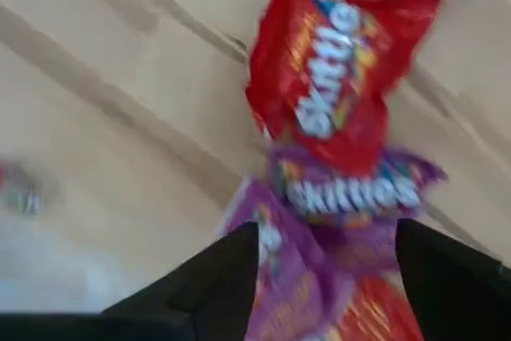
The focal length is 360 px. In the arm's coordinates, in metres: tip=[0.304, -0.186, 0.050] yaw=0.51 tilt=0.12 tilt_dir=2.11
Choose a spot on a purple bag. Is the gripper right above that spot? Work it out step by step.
Purple bag: pixel (349, 195)
Where the gripper would land: (323, 200)
Gap right in the image ≈ 0.011 m
Gap up in the image ≈ 0.003 m
Image right, in the arm's axes = (cos(yaw), sin(yaw)) = (cos(0.51), sin(0.51)) = (0.873, 0.488)
Image up, in the arm's axes = (-sin(yaw), cos(yaw)) = (-0.488, 0.873)
Move = gap right × image right + gap up × image up = 0.011 × (0.873, 0.488) + 0.003 × (-0.488, 0.873) = (0.008, 0.008) m
New position = tip + move = (0.304, -0.186) + (0.008, 0.008) = (0.312, -0.178) m
Distance to move = √(0.008² + 0.008²) = 0.011 m
Lined up (within 0.02 m)? 0.011 < 0.02, so yes
